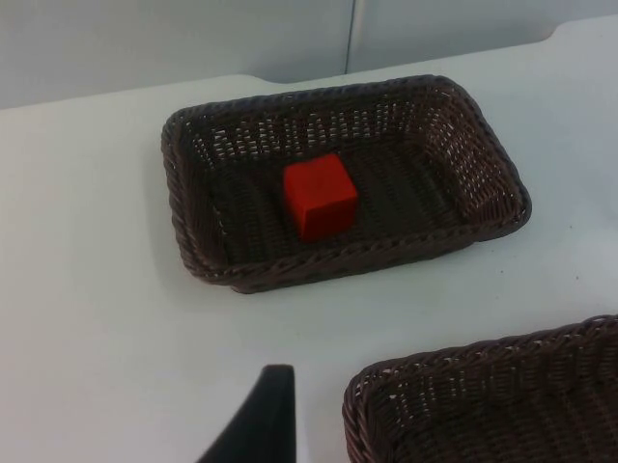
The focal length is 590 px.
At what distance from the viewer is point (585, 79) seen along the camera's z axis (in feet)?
2.302

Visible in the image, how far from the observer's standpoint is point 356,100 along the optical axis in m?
0.567

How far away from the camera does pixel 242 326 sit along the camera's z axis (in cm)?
49.4

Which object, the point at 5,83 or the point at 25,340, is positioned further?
the point at 5,83

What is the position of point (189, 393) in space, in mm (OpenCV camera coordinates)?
(-95, 117, 459)

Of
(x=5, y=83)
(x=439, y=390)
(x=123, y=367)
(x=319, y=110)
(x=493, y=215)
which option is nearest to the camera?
(x=439, y=390)

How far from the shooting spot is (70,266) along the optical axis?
1.701ft

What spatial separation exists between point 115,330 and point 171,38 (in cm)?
31.0

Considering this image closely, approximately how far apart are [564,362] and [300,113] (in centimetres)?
31.2

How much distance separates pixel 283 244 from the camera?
20.66 inches

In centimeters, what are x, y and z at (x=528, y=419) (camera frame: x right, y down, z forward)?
(16.2, 13.4, 45.0)

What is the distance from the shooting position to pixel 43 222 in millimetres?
544

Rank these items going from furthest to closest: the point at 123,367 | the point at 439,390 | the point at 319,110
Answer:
the point at 319,110 → the point at 123,367 → the point at 439,390

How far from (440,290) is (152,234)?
26.5cm

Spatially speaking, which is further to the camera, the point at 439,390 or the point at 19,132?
the point at 19,132

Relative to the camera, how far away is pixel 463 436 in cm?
44.0

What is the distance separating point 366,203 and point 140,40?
11.23 inches

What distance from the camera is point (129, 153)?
59.8 cm

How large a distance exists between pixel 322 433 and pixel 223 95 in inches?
15.16

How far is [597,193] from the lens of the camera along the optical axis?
599 millimetres

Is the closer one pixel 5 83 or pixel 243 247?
pixel 243 247

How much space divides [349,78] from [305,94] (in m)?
0.146

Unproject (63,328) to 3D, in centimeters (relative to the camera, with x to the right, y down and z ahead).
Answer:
(-20.3, 7.0, 48.5)
